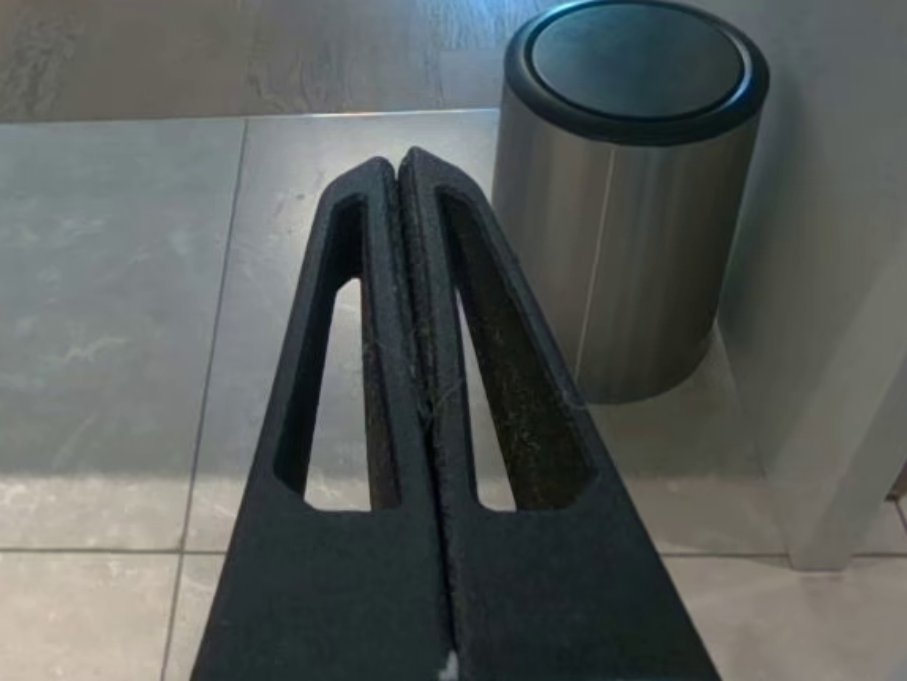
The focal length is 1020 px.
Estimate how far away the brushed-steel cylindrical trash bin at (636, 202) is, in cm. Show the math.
True size ~ 19.6 cm
Endpoints: (495, 170), (734, 225)
Size in the image = sqrt((734 - 495)**2 + (225 - 170)**2) = 245 px
Distance from the camera = focal length * true size / size in the image = 1020 * 19.6 / 245 = 81.6 cm
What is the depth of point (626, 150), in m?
0.742
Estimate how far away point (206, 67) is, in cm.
133.8
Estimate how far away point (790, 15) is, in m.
0.780
